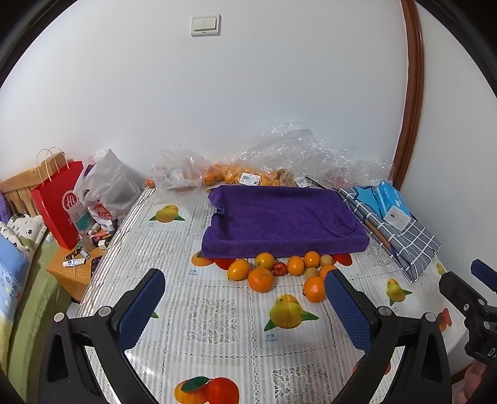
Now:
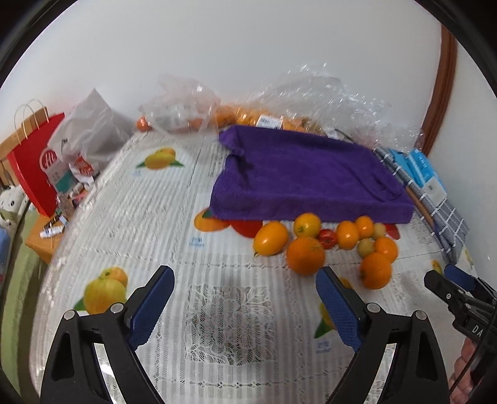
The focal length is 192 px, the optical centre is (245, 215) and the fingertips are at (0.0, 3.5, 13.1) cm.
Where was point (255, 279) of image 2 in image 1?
[228, 294]
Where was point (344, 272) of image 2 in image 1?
[292, 291]
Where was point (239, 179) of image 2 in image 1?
[219, 232]
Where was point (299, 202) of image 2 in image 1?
[258, 245]
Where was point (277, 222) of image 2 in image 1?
[242, 259]
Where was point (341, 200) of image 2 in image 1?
[295, 241]
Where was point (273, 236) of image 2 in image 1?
[239, 268]
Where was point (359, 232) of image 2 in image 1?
[304, 263]
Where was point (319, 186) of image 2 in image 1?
[281, 231]
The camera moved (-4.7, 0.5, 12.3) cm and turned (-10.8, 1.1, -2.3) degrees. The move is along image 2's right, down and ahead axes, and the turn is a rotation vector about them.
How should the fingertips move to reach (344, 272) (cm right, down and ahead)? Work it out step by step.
Match in image 1: (292, 291)
Lens distortion: too large to triangulate
Depth ~ 19.7 cm
Right of the camera ~ 11.7 cm
Down from the camera ~ 6.7 cm
Offset = (right, down, depth) - fingertips = (11.7, 6.7, 19.7) - (0.0, 3.5, 13.1) = (11.7, 3.2, 6.6) cm
Between the fingers? no
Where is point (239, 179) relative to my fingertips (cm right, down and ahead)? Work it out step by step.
Match in image 1: (219, 232)
Lens distortion: small
Without the rotation = (219, 232) rotated by (10.8, -1.1, 2.3) degrees = (215, 195)
Disparity in x = 215 - 239 = -24 px
Pixels from centre = 215 - 245 = -30 px
Depth = (focal length * move right - pixels from centre * move ahead) / disparity = (192 * (-4.7) - (-30) * 12.3) / (-24) = (-902.4 - (-369)) / (-24) = -533.4 / (-24) = 22.2 cm
Right of the camera = (x - centre x) * depth / focal length = (239 - 245) * 22.2 / 192 = -0.7 cm
Down from the camera = (y - centre y) * depth / focal length = (179 - 215) * 22.2 / 192 = -4.2 cm
Offset = (right, down, depth) - fingertips = (-0.7, -4.2, 22.2) - (0.0, 3.5, 13.1) = (-0.7, -7.7, 9.1) cm
Between the fingers? no
